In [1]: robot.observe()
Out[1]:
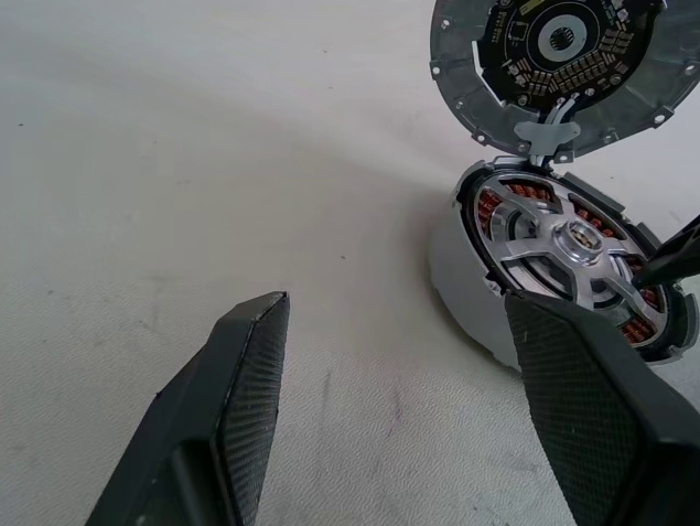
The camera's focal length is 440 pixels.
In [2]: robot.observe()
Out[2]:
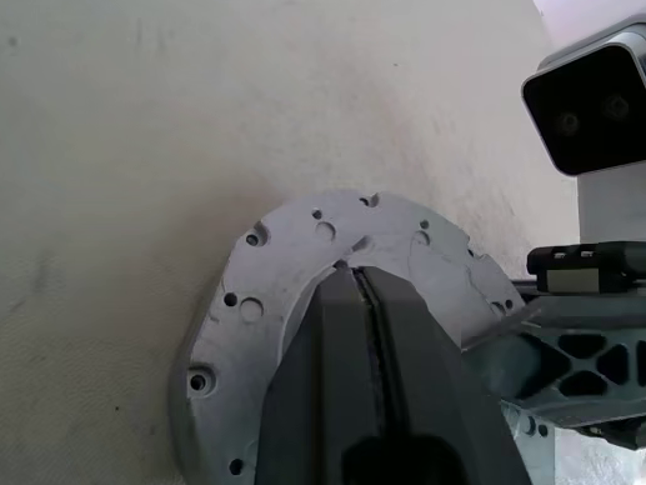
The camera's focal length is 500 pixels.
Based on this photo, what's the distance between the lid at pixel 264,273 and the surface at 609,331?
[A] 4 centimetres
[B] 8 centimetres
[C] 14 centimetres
B

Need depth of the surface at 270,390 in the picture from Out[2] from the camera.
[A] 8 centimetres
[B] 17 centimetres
A

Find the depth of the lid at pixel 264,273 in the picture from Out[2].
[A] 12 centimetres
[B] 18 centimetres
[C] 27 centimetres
A

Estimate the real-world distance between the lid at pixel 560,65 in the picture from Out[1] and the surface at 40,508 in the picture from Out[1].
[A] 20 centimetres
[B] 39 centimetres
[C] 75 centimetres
A

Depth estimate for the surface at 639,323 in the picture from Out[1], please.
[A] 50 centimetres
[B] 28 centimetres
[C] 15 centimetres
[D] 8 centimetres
C

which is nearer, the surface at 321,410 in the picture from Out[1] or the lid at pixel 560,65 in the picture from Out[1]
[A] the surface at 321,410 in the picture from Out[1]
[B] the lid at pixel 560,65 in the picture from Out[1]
A

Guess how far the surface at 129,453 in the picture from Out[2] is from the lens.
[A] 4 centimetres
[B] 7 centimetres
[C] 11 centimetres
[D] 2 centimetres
C

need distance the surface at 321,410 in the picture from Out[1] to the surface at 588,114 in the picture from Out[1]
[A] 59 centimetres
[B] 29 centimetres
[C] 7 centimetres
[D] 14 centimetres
D

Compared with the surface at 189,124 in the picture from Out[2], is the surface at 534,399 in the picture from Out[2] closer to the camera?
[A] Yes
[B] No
A

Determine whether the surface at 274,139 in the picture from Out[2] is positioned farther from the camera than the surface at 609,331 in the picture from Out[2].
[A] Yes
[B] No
A

